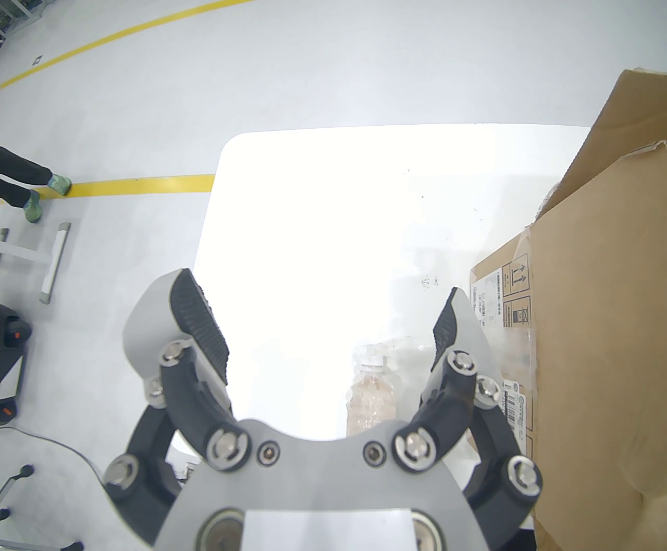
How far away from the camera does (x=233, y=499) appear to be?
0.056 m

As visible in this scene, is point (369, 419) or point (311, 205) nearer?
point (369, 419)

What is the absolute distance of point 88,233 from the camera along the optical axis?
4.428 feet

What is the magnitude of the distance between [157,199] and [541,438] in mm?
1651

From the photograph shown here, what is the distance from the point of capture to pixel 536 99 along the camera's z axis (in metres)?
1.066

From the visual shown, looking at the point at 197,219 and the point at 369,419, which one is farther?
the point at 197,219

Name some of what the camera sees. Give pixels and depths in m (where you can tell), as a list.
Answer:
- clear bottle [373, 390]
- box [599, 312]
- white table [312, 207]: 0.439 m

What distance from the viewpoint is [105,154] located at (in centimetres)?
147.0

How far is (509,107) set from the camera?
1.081 metres

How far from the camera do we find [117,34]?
1.822 meters

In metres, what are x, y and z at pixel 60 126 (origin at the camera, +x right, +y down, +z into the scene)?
(-1.959, -1.121, 1.648)

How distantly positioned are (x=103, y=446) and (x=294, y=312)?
4.526 ft

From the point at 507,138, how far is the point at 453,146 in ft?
0.316

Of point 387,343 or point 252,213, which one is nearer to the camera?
point 387,343

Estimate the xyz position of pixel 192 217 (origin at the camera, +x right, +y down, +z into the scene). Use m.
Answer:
(-0.671, -0.305, 1.240)

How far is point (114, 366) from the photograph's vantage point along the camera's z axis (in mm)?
1139

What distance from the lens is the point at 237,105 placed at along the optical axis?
1.366 m

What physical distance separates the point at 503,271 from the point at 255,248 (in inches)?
14.24
